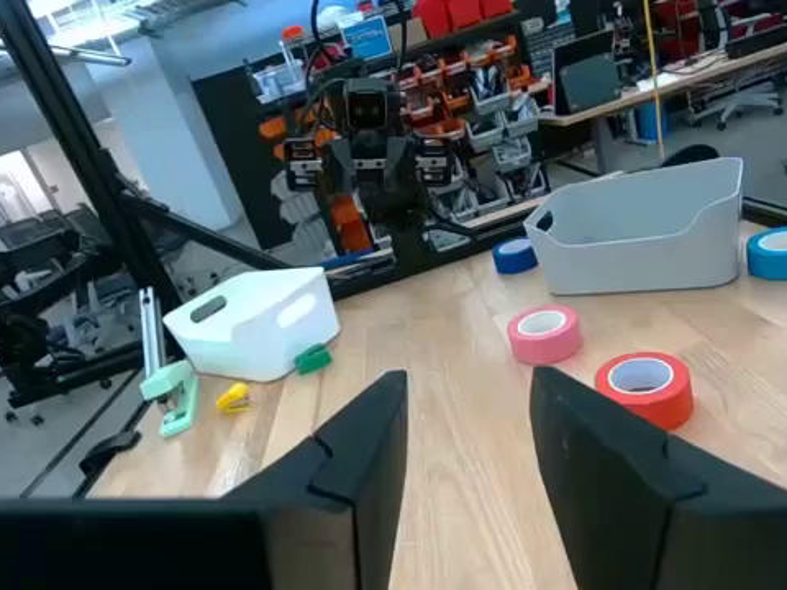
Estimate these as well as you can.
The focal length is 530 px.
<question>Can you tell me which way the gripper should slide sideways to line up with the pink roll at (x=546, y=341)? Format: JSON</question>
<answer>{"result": "right"}</answer>
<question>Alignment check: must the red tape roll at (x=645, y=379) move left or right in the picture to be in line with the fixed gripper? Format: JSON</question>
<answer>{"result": "left"}</answer>
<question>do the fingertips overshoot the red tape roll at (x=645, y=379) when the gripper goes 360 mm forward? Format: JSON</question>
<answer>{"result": true}</answer>
